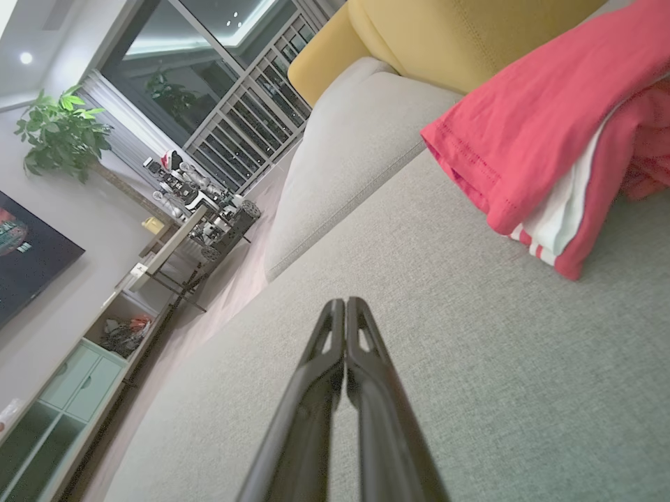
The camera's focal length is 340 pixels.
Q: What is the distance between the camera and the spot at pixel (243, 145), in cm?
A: Depth: 382.9 cm.
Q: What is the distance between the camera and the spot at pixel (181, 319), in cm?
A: Roughly 266.0 cm from the viewpoint.
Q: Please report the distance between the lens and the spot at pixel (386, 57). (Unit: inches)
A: About 63.5 in.
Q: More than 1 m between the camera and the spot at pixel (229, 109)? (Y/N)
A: Y
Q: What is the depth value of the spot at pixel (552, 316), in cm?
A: About 17.6 cm from the camera.
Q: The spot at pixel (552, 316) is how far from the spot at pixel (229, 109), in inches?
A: Estimated: 156.1 in.
